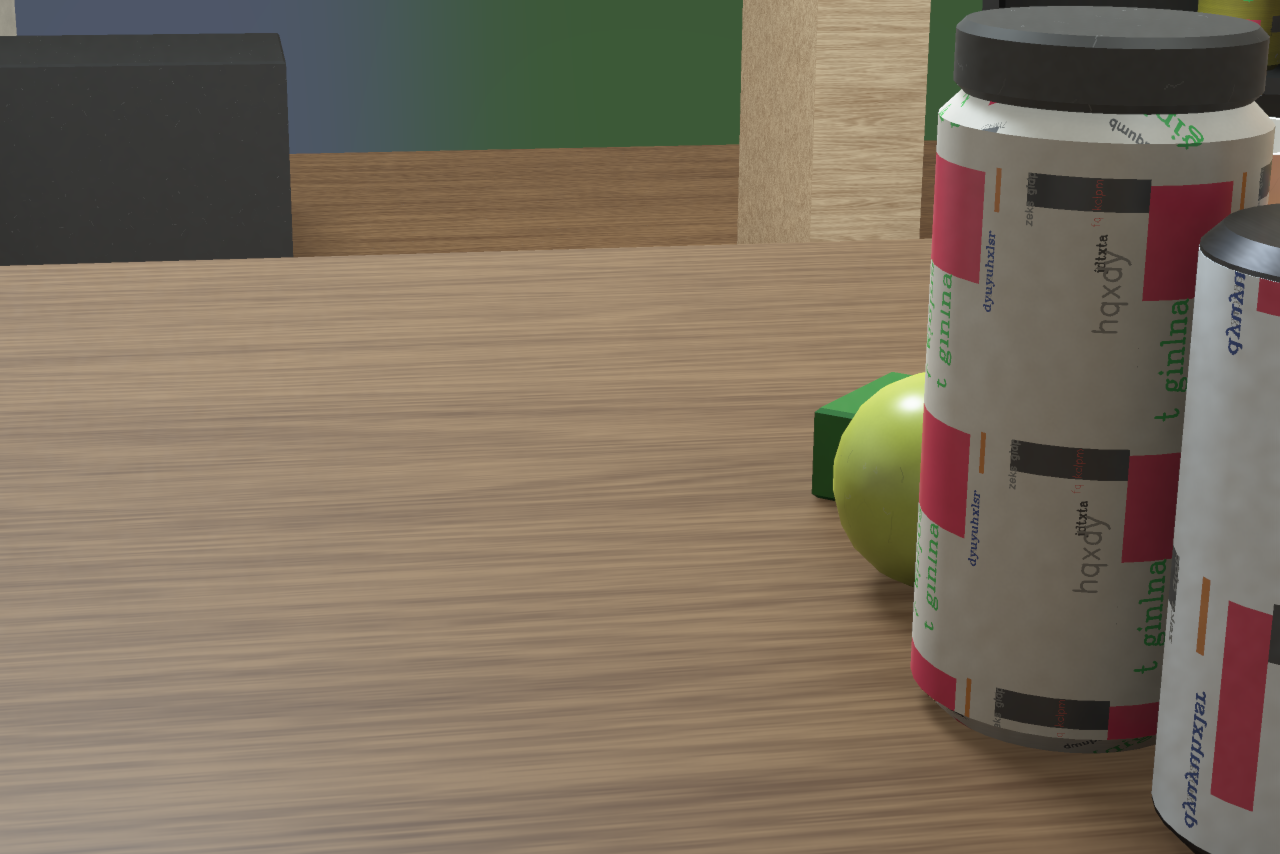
farther from viewpoint the jar at (1069, 355) vs the spot at (232, 433) ... The spot at (232, 433).
farther from viewpoint the spot at (729, 577) vs the spot at (106, 455) ... The spot at (106, 455).
farther from viewpoint the spot at (932, 478) vs the spot at (829, 495) ... The spot at (829, 495).
the spot at (956, 377) observed depth ... 45.2 centimeters.
the spot at (759, 651) range from camera ... 51.6 centimeters.
measured distance the jar at (1069, 355) to the spot at (729, 577) ... 15.4 centimeters.
